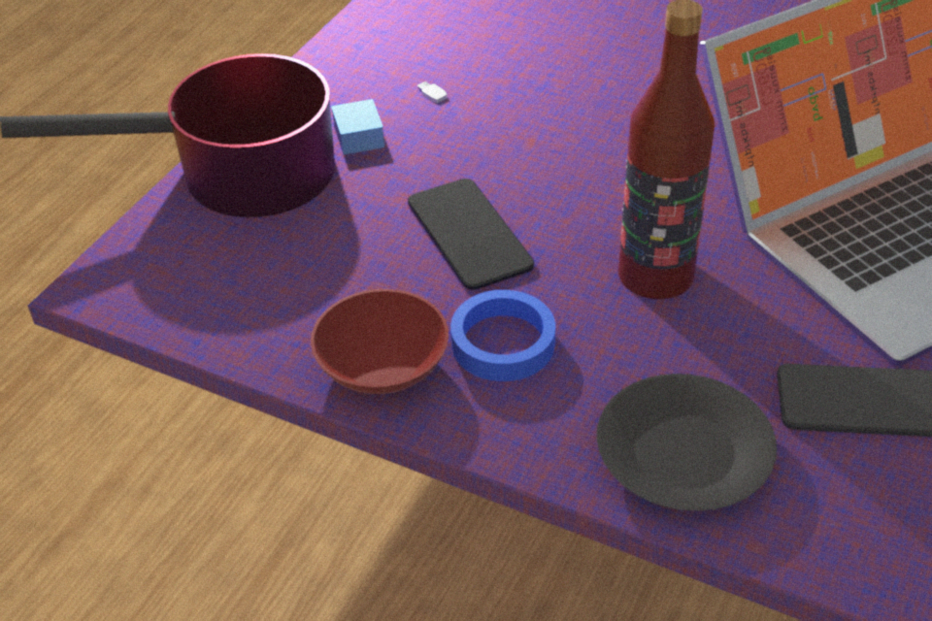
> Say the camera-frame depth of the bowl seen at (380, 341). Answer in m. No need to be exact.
Its depth is about 1.2 m.
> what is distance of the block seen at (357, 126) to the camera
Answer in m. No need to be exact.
Depth: 1.4 m.
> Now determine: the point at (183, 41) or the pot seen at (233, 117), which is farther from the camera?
The point at (183, 41) is deeper.
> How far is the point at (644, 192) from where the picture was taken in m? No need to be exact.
1.2 m or so.
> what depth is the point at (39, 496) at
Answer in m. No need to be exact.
2.1 m or so.
